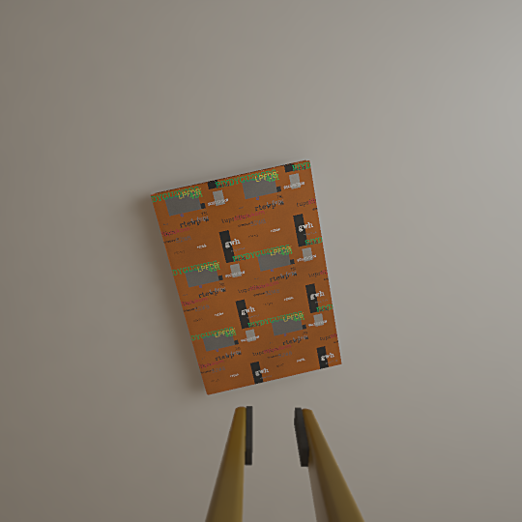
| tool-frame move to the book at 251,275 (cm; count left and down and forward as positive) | +0.9, -0.2, +18.2 |
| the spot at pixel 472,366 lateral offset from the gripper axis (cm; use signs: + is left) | -21.0 |
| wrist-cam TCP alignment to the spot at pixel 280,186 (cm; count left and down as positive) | -1.4, -7.5 |
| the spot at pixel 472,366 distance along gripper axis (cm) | 22.0 |
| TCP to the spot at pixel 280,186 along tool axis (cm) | 18.1 |
